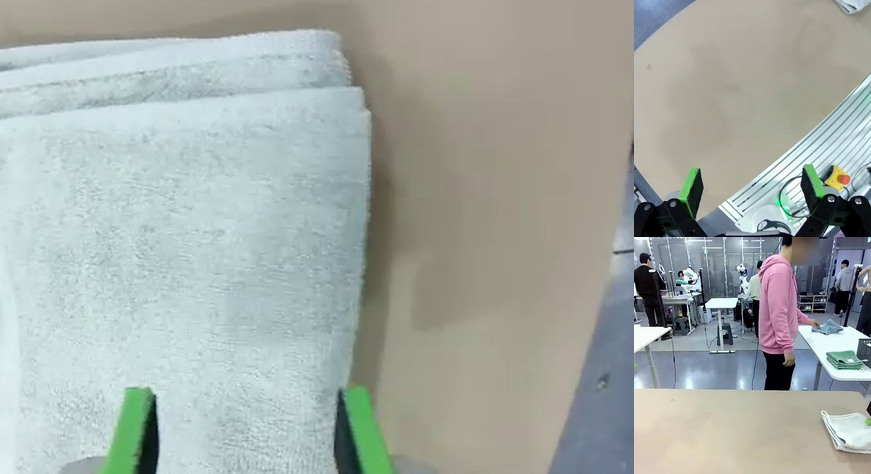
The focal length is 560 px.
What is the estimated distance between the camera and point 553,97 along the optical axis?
0.526ft

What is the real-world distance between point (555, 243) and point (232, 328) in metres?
0.11

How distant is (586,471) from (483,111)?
50.88 inches

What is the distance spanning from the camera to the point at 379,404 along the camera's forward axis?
0.665 feet

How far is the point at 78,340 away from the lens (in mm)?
195

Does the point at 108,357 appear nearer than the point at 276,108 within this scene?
No

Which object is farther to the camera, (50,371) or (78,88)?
(50,371)

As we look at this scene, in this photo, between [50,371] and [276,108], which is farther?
[50,371]

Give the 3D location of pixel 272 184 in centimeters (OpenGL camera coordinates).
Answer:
(-1.3, 1.5, -16.4)

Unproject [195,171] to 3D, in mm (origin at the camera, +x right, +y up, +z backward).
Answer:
(-37, 20, -168)

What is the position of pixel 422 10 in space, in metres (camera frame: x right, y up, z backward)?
(0.034, 0.070, -0.162)

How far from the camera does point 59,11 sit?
186 millimetres

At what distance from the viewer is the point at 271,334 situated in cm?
17.7

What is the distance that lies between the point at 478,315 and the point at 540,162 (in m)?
0.06

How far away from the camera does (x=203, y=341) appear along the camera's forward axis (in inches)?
7.17

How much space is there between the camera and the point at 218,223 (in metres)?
0.17

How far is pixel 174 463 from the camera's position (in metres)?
0.19

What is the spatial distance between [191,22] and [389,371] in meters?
0.14

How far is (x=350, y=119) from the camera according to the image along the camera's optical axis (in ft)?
0.51

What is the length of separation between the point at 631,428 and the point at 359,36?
1270 millimetres

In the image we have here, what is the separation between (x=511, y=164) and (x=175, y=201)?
107 mm

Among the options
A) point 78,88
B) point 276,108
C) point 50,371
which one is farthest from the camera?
point 50,371

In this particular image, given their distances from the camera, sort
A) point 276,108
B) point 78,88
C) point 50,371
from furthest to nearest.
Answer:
point 50,371 > point 78,88 > point 276,108
